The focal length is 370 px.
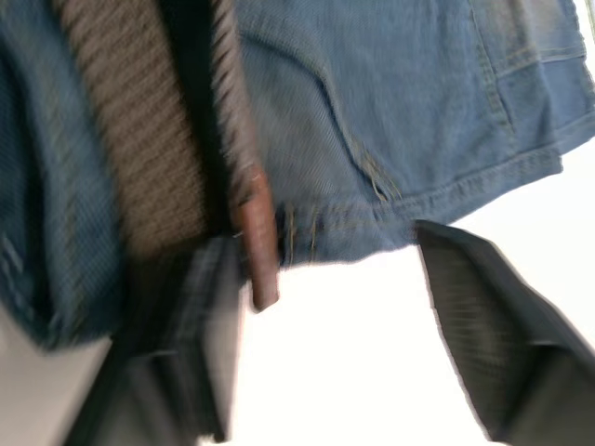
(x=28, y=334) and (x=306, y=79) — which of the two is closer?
(x=28, y=334)

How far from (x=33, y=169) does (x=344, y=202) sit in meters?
0.094

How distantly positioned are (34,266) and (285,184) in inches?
2.88

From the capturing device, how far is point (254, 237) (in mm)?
94

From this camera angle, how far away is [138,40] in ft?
0.270

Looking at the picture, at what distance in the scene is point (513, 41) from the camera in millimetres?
237

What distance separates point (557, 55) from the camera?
276 millimetres

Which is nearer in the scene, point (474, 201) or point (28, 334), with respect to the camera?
point (28, 334)

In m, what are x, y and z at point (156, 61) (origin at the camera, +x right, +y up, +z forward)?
(-0.032, 0.036, 0.082)

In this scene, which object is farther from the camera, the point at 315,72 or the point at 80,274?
the point at 315,72

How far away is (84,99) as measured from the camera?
3.09 inches

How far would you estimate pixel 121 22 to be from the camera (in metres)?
0.081

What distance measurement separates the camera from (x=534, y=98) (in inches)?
9.31

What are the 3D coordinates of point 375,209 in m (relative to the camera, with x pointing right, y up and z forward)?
(0.033, 0.005, 0.154)

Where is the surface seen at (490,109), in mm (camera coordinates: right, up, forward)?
(115, 67, 214)

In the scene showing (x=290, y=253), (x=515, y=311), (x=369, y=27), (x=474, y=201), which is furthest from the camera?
(x=474, y=201)

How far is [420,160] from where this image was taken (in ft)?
0.586

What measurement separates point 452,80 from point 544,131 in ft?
0.304

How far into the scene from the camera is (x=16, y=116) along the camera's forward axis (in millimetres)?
74

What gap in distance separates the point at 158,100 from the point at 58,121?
2.1 centimetres

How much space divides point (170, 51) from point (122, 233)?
0.142ft

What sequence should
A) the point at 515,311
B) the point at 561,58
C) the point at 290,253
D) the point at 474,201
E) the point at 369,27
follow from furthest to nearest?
the point at 561,58, the point at 474,201, the point at 369,27, the point at 290,253, the point at 515,311

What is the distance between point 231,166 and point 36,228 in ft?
0.144
